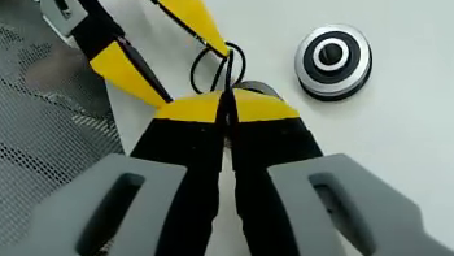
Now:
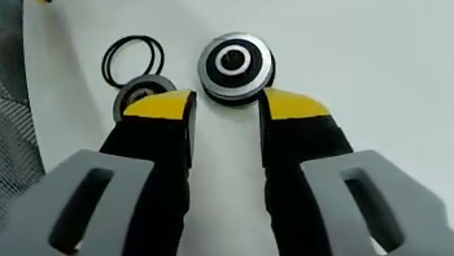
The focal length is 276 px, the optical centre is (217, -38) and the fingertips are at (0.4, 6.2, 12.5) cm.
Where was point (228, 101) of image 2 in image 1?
[329, 97]
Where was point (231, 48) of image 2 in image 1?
[327, 42]
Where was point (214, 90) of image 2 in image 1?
[314, 87]
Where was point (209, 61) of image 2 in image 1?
[306, 59]
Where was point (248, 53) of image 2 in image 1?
[345, 45]
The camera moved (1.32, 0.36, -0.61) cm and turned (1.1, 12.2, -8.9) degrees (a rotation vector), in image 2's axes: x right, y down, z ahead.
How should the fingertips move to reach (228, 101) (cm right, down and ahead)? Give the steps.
Match in image 1: (329, 97)
Lens distortion: too large to triangulate
Depth by eye ≈ 13.3 cm
Right of the camera ≈ 0.6 cm
Down from the camera ≈ 7.4 cm
Offset = (right, down, depth) - fingertips = (0.6, 7.4, 13.3) - (0.4, 6.2, 12.5) = (0.2, 1.2, 0.8) cm
Would closing now pinch that exact spot? maybe
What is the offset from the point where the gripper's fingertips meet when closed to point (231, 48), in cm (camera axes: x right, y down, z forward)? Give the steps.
Match in image 1: (327, 42)
Lens distortion: too large to triangulate
Depth by eye ≈ 14.7 cm
Right of the camera = (x - centre x) * depth / focal length = (231 - 217) * 14.7 / 276 = 0.7 cm
Down from the camera = (y - centre y) * depth / focal length = (48 - (-38)) * 14.7 / 276 = 4.6 cm
Offset = (right, down, depth) - fingertips = (0.7, 4.6, 14.7) - (0.4, 6.2, 12.5) = (0.3, -1.6, 2.2) cm
Would closing now pinch that exact spot? no
